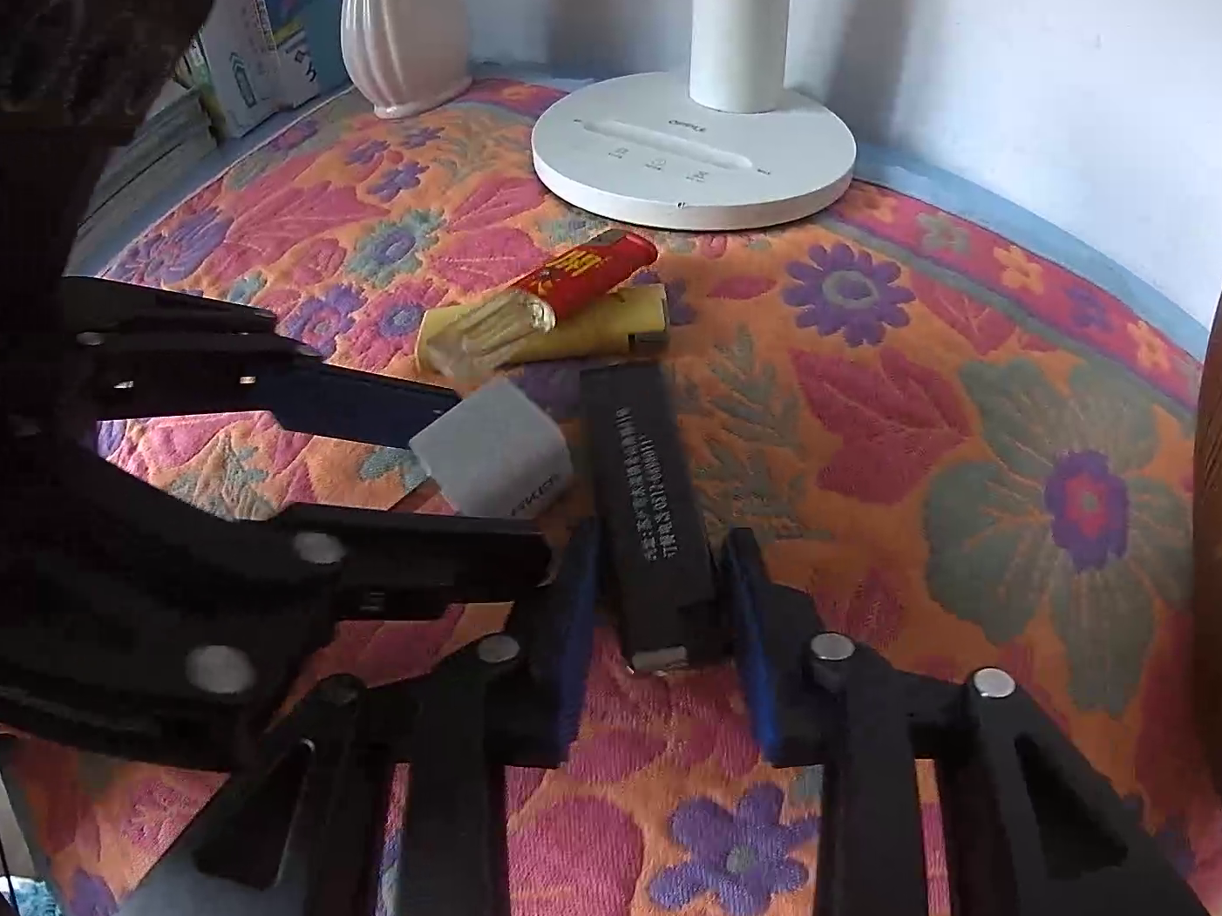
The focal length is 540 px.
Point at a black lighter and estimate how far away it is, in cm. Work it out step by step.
Location: (650, 506)
Edges: (602, 524), (696, 507)
Apparent size = sqrt((696 - 602)^2 + (524 - 507)^2) = 96 px
Real size ≈ 2.2 cm
Depth = focal length * real size / apparent size = 540 * 2.2 / 96 = 12.4 cm
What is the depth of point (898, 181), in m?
0.228
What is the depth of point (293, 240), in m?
0.208
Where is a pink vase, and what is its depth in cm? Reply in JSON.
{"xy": [402, 18], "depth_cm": 23.8}
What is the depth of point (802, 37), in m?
0.261
